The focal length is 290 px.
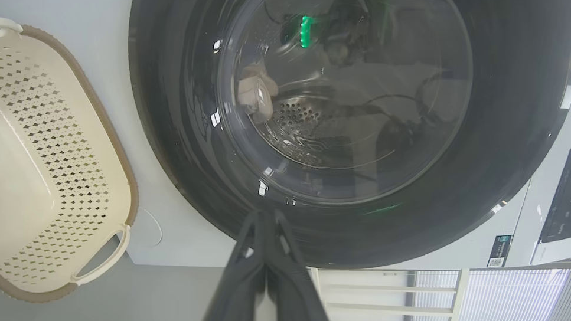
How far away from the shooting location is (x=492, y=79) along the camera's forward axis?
30.2 centimetres

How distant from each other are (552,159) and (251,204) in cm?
37.7

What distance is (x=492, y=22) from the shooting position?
27.4 centimetres

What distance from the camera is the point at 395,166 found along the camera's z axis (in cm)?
37.3

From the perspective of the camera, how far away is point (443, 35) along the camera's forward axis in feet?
0.993

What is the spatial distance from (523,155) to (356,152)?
17.6cm

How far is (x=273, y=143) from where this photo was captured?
0.414 metres

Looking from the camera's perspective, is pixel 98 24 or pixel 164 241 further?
pixel 164 241

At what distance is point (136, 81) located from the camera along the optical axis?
1.114 ft

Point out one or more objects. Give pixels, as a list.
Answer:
- white railing [386,314]

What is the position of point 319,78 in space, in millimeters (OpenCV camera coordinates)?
(42, -102, 361)

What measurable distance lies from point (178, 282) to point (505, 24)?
80.2 cm

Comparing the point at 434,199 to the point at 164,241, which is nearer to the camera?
the point at 434,199

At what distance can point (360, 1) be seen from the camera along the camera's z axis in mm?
314

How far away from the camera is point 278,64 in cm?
36.4

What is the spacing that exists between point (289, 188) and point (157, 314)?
48.9 centimetres

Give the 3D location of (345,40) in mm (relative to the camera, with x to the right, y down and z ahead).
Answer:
(69, -138, 335)
